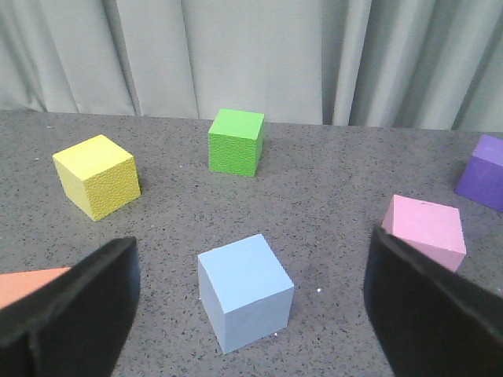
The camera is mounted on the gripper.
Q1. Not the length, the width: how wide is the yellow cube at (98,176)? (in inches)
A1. About 3.5 in.

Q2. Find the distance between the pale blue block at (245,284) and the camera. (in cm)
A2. I'd say 30.0 cm.

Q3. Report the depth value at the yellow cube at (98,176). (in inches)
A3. That's 15.7 in.

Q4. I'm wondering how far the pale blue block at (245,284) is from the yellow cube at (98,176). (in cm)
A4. ~20.0 cm

